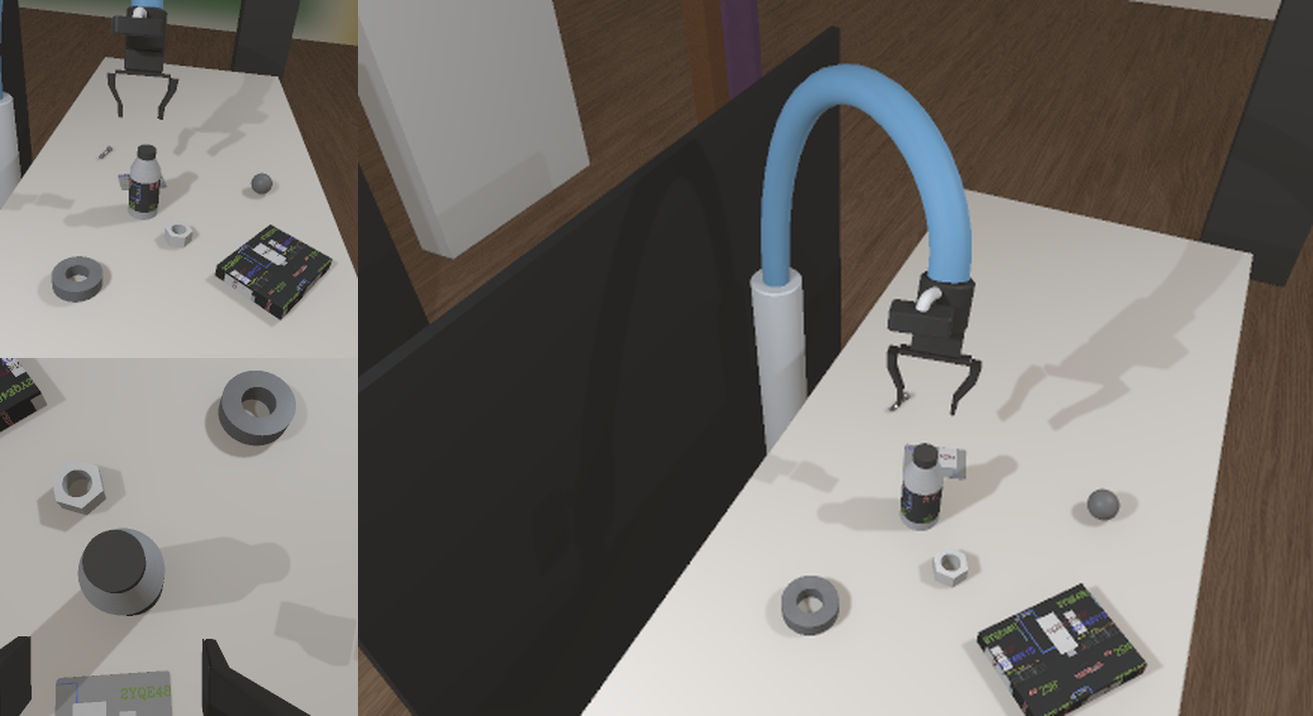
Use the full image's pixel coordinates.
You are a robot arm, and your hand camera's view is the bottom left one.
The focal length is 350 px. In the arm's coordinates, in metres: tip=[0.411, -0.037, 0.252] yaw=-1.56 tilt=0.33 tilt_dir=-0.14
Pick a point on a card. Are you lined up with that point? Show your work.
Card: at (113, 715)
Going straight down, the gripper lands at: (139, 640)
Offset right in the image ≈ -0.017 m
Offset up in the image ≈ -0.052 m
Image right, in the arm's axes = (cos(yaw), sin(yaw)) = (cos(-1.56), sin(-1.56)) = (0.011, -1.000)
Image up, in the arm's axes = (-sin(yaw), cos(yaw)) = (1.000, 0.011)
Move = offset right × image right + offset up × image up = -0.017 × (0.011, -1.000) + (-0.052) × (1.000, 0.011) = (-0.052, 0.016) m
New position = tip + move = (0.411, -0.037) + (-0.052, 0.016) = (0.359, -0.021) m
Length of the move = √((-0.052)² + 0.016²) = 0.054 m
Lined up (within 0.02 m)? 0.054 ≥ 0.02, so no
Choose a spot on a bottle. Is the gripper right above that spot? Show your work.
Bottle: at (120, 571)
Going straight down, the gripper lands at: (139, 640)
Offset right in the image ≈ -0.004 m
Offset up in the image ≈ 0.039 m
Image right, in the arm's axes = (cos(yaw), sin(yaw)) = (cos(-1.56), sin(-1.56)) = (0.011, -1.000)
Image up, in the arm's axes = (-sin(yaw), cos(yaw)) = (1.000, 0.011)
Move = offset right × image right + offset up × image up = -0.004 × (0.011, -1.000) + 0.039 × (1.000, 0.011) = (0.039, 0.004) m
New position = tip + move = (0.411, -0.037) + (0.039, 0.004) = (0.450, -0.033) m
Length of the move = √(0.039² + 0.004²) = 0.039 m
Lined up (within 0.02 m)? 0.039 ≥ 0.02, so no
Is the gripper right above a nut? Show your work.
Nut: at (72, 476)
Going straight down, the gripper lands at: (139, 640)
Offset right in the image ≈ -0.062 m
Offset up in the image ≈ 0.133 m
Image right, in the arm's axes = (cos(yaw), sin(yaw)) = (cos(-1.56), sin(-1.56)) = (0.011, -1.000)
Image up, in the arm's axes = (-sin(yaw), cos(yaw)) = (1.000, 0.011)
Move = offset right × image right + offset up × image up = -0.062 × (0.011, -1.000) + 0.133 × (1.000, 0.011) = (0.132, 0.063) m
New position = tip + move = (0.411, -0.037) + (0.132, 0.063) = (0.543, 0.026) m
Length of the move = √(0.132² + 0.063²) = 0.146 m
Lined up (within 0.02 m)? 0.146 ≥ 0.02, so no
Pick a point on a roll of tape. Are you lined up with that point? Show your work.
Roll of tape: at (261, 392)
Going straight down, the gripper lands at: (139, 640)
Offset right in the image ≈ 0.105 m
Offset up in the image ≈ 0.222 m
Image right, in the arm's axes = (cos(yaw), sin(yaw)) = (cos(-1.56), sin(-1.56)) = (0.011, -1.000)
Image up, in the arm's axes = (-sin(yaw), cos(yaw)) = (1.000, 0.011)
Move = offset right × image right + offset up × image up = 0.105 × (0.011, -1.000) + 0.222 × (1.000, 0.011) = (0.223, -0.103) m
New position = tip + move = (0.411, -0.037) + (0.223, -0.103) = (0.634, -0.140) m
Length of the move = √(0.223² + (-0.103)²) = 0.246 m
Lined up (within 0.02 m)? 0.246 ≥ 0.02, so no
